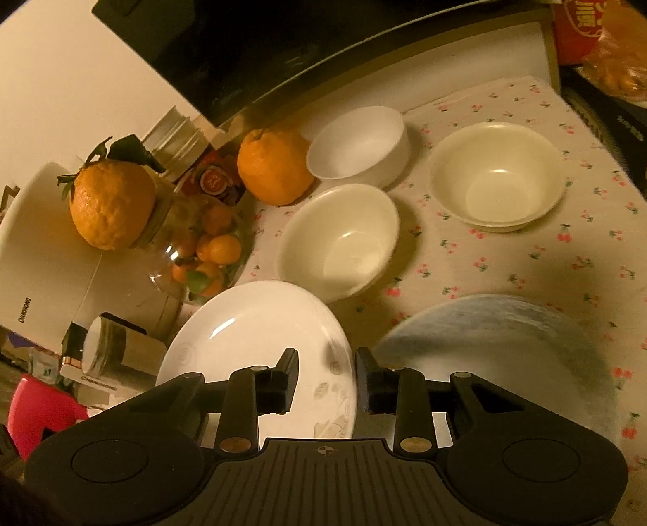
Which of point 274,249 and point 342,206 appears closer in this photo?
point 342,206

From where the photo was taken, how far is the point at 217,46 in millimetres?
248

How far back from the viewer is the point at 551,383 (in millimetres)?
142

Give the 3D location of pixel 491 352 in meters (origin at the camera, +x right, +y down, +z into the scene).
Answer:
(0.109, 0.057, 0.172)

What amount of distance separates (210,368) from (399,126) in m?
0.276

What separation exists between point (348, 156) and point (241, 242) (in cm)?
16.2

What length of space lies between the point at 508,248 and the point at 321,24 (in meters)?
0.272

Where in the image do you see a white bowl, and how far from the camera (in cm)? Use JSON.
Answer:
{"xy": [359, 142], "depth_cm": 33.7}

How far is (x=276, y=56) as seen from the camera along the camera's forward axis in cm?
26.8

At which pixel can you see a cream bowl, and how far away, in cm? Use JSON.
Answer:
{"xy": [338, 244], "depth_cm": 30.1}

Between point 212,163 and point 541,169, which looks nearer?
point 541,169

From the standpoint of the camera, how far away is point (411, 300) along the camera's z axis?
235 mm

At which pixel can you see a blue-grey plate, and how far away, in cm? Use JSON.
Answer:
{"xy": [512, 351], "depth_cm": 16.5}

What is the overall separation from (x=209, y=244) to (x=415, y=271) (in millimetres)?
239

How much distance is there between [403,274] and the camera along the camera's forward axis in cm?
25.0

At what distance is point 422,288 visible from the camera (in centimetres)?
23.4

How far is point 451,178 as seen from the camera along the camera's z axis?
0.799 ft

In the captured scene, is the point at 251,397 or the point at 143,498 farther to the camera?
the point at 251,397

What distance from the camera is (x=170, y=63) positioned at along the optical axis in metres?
0.253

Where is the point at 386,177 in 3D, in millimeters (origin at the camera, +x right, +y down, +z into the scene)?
(60, -82, 283)
